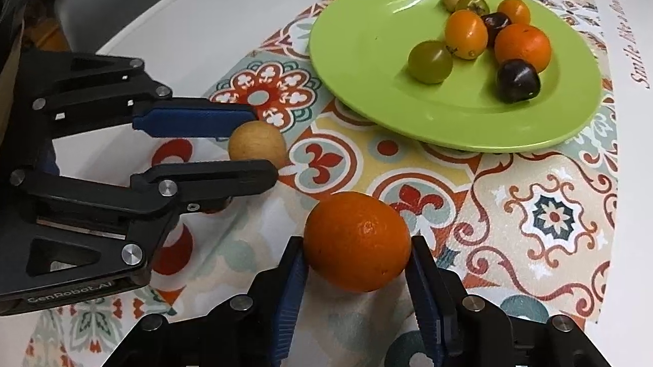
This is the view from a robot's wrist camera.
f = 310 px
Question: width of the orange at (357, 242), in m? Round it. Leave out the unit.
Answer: 0.04

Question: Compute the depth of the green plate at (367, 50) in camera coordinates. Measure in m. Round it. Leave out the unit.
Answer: 0.22

